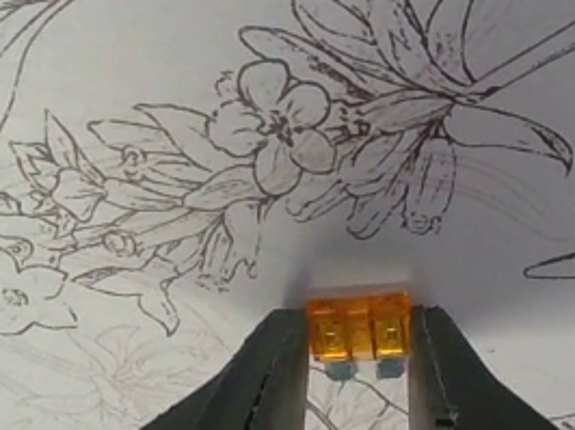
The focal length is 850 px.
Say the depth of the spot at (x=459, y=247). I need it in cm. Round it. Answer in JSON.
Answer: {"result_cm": 14}
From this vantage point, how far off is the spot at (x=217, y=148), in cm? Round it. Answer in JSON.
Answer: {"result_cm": 13}
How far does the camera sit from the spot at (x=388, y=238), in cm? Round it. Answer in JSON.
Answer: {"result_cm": 14}
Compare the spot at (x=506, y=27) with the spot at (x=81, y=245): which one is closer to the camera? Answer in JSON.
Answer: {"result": "spot at (x=506, y=27)"}
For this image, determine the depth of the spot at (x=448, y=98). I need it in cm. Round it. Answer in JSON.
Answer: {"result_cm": 13}
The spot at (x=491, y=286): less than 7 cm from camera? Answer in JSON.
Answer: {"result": false}
